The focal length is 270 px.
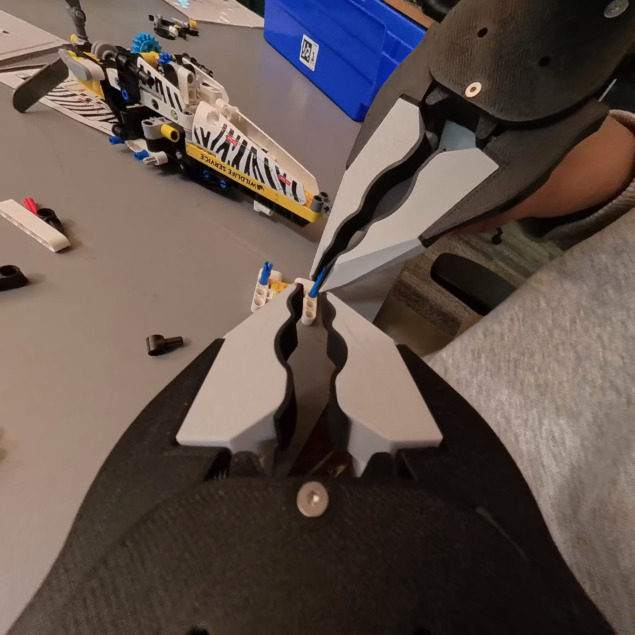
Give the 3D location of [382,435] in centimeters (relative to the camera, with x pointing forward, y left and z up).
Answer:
(6.6, -1.6, -2.9)

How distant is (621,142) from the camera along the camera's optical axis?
0.134m

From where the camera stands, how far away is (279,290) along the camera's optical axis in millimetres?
169

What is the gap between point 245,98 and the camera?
1.041 ft

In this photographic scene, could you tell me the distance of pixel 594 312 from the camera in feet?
0.440

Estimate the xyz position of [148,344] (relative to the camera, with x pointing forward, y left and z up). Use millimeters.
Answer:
(126, 80, -13)

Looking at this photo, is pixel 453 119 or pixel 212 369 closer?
pixel 212 369

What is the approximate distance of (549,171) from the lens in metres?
0.104

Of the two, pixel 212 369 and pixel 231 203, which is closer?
pixel 212 369

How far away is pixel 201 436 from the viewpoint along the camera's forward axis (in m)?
0.065

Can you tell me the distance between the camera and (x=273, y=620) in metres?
0.037

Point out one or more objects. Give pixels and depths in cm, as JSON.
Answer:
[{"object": "blue pin", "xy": [265, 273], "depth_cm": 16.1}, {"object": "zebra-striped helicopter model", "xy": [206, 137], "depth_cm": 17.1}, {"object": "white beam", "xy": [34, 225], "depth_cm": 13.7}, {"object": "black connector", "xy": [163, 343], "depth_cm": 12.7}, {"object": "blue bin", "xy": [343, 51], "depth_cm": 36.6}]

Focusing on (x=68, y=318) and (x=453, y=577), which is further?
(x=68, y=318)

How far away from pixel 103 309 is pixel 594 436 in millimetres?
230

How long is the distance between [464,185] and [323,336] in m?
0.106

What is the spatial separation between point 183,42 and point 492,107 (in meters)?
0.437

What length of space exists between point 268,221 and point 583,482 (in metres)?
0.231

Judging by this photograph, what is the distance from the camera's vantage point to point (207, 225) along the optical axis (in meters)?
0.188
